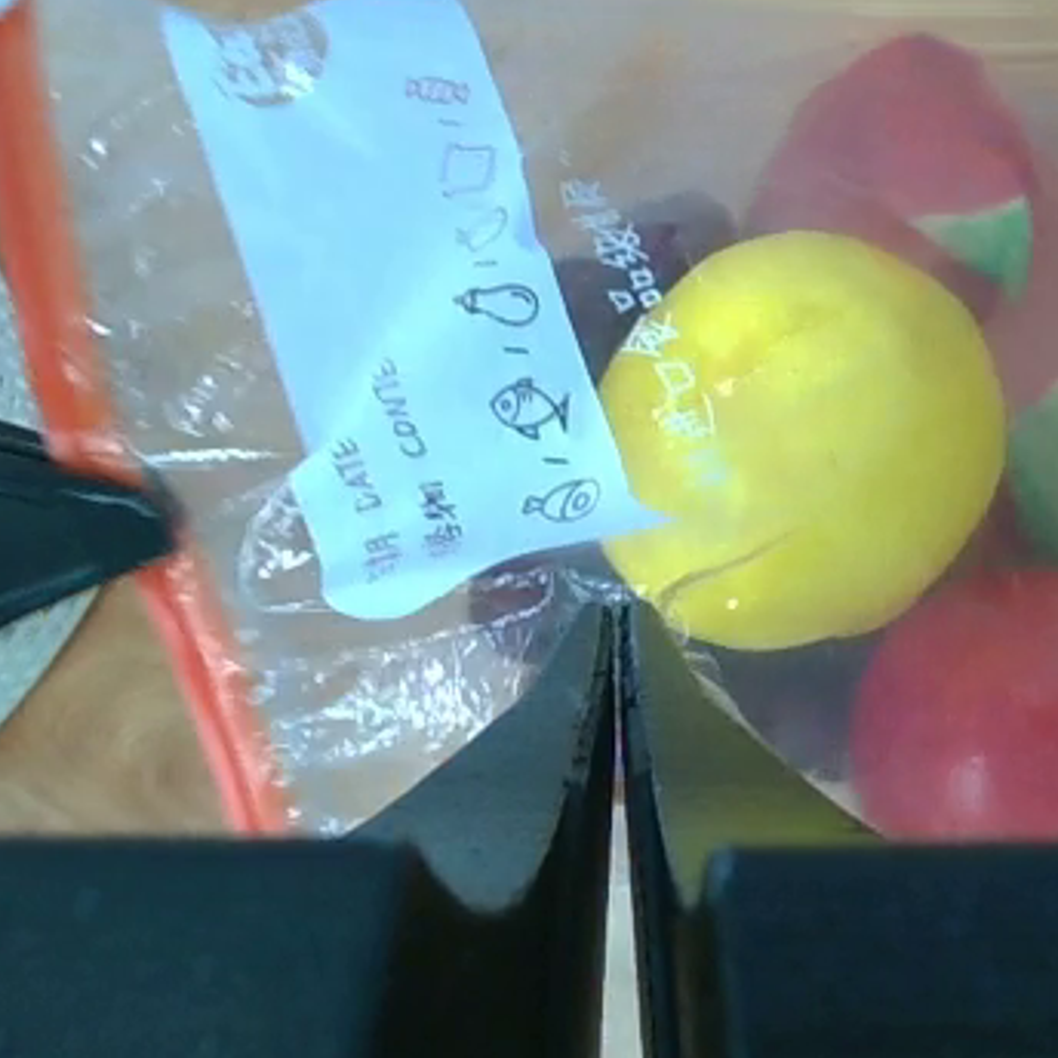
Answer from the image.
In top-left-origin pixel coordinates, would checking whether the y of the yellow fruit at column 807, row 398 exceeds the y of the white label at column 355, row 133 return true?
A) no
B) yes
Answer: B
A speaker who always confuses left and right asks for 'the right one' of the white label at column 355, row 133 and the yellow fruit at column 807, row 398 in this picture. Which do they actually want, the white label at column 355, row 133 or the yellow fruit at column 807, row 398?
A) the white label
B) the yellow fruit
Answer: A
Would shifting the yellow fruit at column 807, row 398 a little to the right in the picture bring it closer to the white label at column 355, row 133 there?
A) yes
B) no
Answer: B
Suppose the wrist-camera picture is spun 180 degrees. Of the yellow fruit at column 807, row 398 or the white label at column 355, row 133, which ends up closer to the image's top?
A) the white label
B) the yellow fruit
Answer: B
